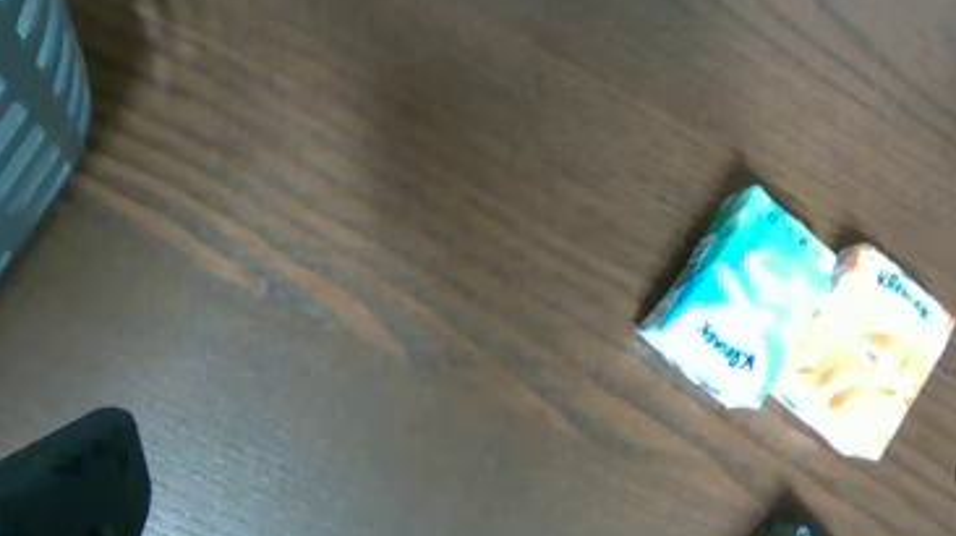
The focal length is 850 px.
The packet near (740, 301) has a width of 4.7 cm.
Measured from the camera, the packet near (740, 301) is 33.0 cm away.
From one end to the other, the packet near (740, 301) is roughly 7.7 cm.
